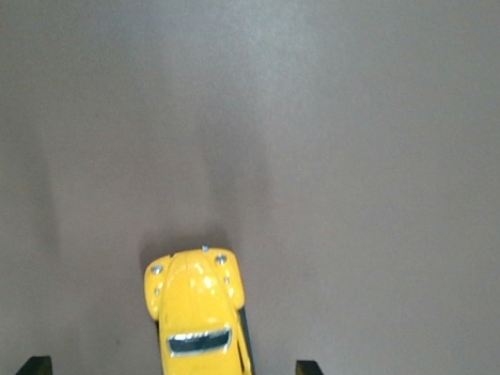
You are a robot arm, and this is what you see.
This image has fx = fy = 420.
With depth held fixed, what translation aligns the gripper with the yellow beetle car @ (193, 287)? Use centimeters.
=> About 0.6 cm right and 2.5 cm up.
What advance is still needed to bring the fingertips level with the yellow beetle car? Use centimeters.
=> Looks like 2.7 cm.
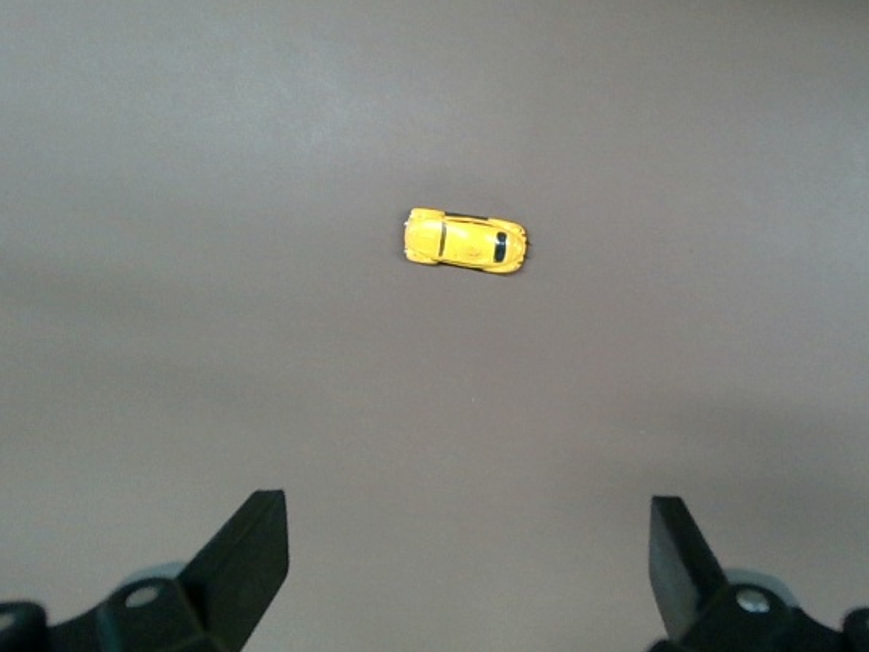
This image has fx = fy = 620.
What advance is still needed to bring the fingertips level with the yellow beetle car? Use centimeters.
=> Looks like 37.3 cm.
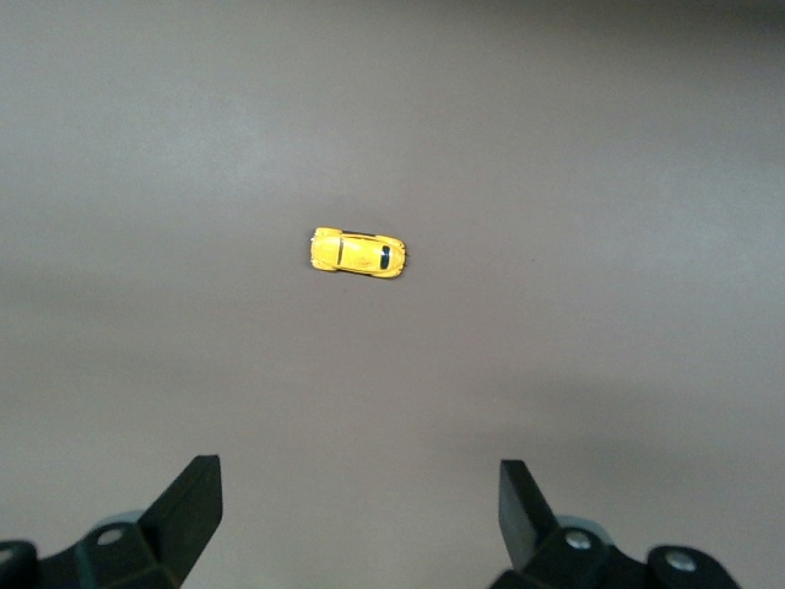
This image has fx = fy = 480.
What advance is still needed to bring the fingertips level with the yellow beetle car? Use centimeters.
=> Looks like 36.8 cm.
